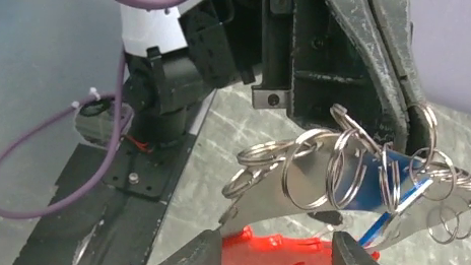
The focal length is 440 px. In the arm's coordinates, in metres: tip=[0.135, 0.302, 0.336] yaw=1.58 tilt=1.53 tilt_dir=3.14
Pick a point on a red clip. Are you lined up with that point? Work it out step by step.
Red clip: at (275, 255)
Going straight down, the gripper lands at: (267, 256)
Error right in the image ≈ 0.004 m
Error up in the image ≈ 0.003 m
Image right, in the arm's axes = (cos(yaw), sin(yaw)) = (cos(1.58), sin(1.58)) = (-0.009, 1.000)
Image up, in the arm's axes = (-sin(yaw), cos(yaw)) = (-1.000, -0.009)
Move = error right × image right + error up × image up = 0.004 × (-0.009, 1.000) + 0.003 × (-1.000, -0.009) = (-0.003, 0.004) m
Goal = tip + move = (0.135, 0.302) + (-0.003, 0.004) = (0.132, 0.306) m
Length of the move = √((-0.003)² + 0.004²) = 0.005 m
Lined up (within 0.02 m)? 0.005 < 0.02, so yes
